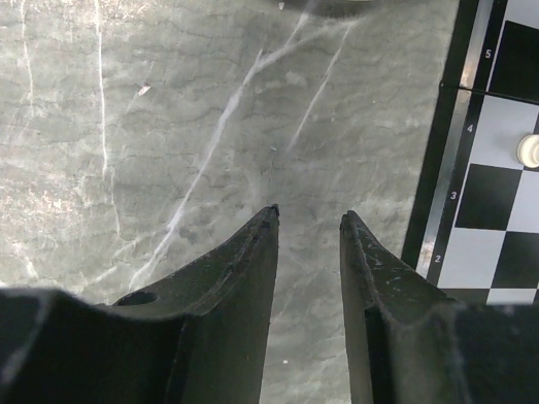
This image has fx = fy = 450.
Question: Suppose another picture is butted against this photo's left edge. Is the white pawn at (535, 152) nearer that shared border than the opposite edge?
Answer: No

Question: Assuming grippers parked at each side edge of the image and the closer one picks things up, will the left gripper pick up the white pawn?
Answer: No

